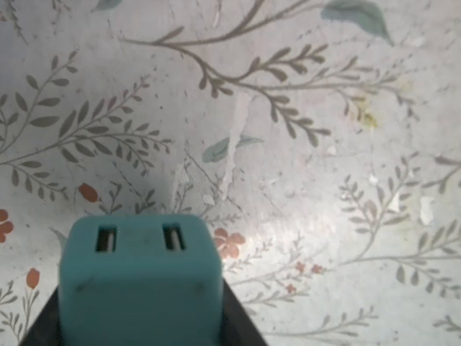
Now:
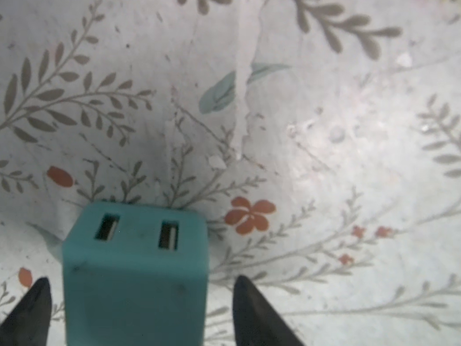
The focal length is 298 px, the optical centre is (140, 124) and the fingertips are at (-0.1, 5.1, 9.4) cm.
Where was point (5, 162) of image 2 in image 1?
[47, 174]
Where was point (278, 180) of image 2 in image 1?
[249, 219]
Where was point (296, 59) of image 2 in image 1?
[268, 137]
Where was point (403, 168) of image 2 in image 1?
[330, 222]
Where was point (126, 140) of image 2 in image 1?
[146, 172]
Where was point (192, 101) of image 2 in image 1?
[198, 152]
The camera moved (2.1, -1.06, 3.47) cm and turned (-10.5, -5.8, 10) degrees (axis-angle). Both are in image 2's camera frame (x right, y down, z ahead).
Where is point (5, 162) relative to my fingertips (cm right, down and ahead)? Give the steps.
Same point in image 1: (47, 174)
Lens distortion: small
With the camera's turn undone = (47, 174) rotated by (10.5, 5.8, -10) degrees = (85, 131)
Shift in x = 85 - 5 = 80 px
Pixels from centre = 85 - 140 = -55 px
Depth = (focal length * move right - pixels from centre * move ahead) / shift = (298 * 2.1 - (-55) * 3.47) / 80 = (625.8 - (-190.85)) / 80 = 816.65 / 80 = 10.2 cm
Right of the camera = (x - centre x) * depth / focal length = (5 - 140) * 10.2 / 298 = -4.6 cm
Down from the camera = (y - centre y) * depth / focal length = (162 - 124) * 10.2 / 298 = 1.3 cm
From the fingertips = (right, down, depth) - fingertips = (-4.6, 1.3, 10.2) - (-0.1, 5.1, 9.4) = (-4.5, -3.8, 0.8) cm
Between the fingers? no
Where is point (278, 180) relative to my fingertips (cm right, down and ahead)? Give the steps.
Same point in image 1: (249, 219)
Lens distortion: small, but non-square pixels can throw off triangulation
Depth by eye: about 8.8 cm
Right of the camera: about 4.0 cm
Down from the camera: about 1.5 cm
From the fingertips = (right, down, depth) - fingertips = (4.0, 1.5, 8.8) - (-0.1, 5.1, 9.4) = (4.1, -3.6, -0.6) cm
Between the fingers? no
